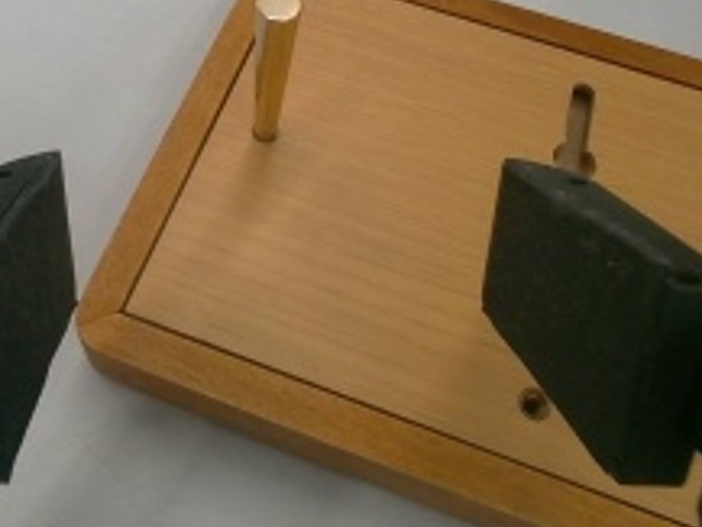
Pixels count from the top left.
**distance camera the spot at pixel 153,247
(A) 0.076 metres
(B) 0.263 metres
(C) 0.141 metres**
C

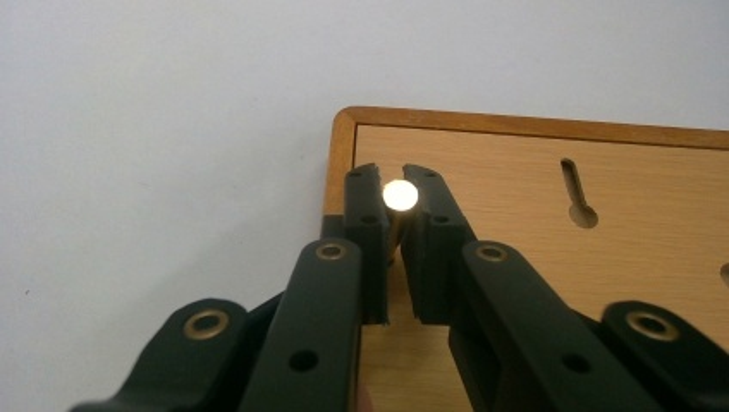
**distance camera the small brass peg @ 399,198
(A) 0.056 metres
(B) 0.097 metres**
B

